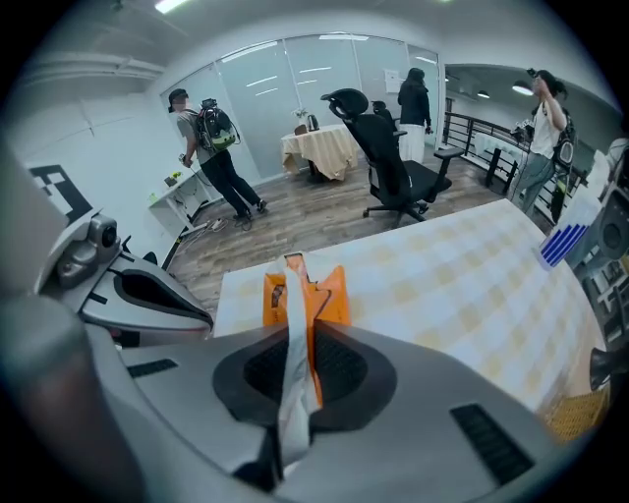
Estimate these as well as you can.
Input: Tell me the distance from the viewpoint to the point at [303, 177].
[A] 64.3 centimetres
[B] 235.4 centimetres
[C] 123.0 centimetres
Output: B
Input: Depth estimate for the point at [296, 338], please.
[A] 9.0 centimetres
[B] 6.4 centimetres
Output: A
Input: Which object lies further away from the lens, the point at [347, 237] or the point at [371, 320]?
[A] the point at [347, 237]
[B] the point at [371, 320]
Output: A
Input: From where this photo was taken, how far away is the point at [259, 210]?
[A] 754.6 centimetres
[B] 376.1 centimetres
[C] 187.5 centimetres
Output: C
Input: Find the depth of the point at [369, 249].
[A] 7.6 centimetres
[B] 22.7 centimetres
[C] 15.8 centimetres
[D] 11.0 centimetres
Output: B
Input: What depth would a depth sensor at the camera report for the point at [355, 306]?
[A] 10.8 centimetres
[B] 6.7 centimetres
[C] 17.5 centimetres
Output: C
